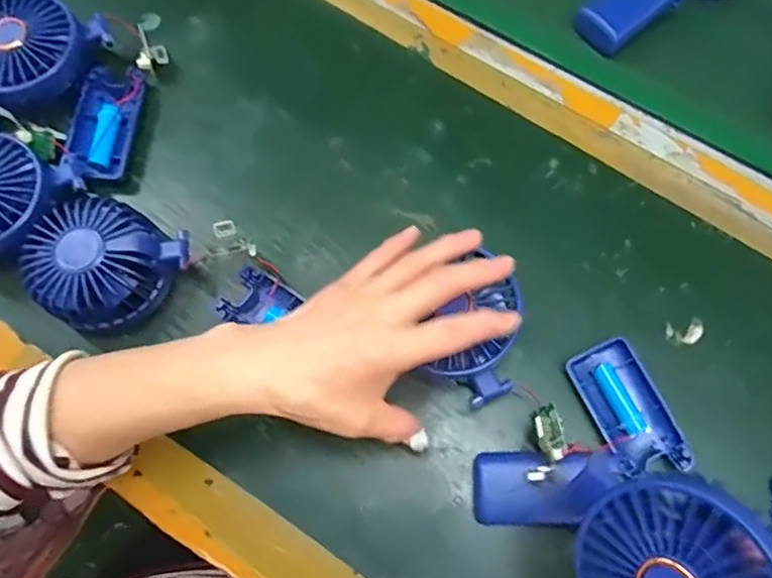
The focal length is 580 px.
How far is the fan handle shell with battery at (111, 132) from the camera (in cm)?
42.9
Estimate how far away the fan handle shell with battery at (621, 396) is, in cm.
37.2
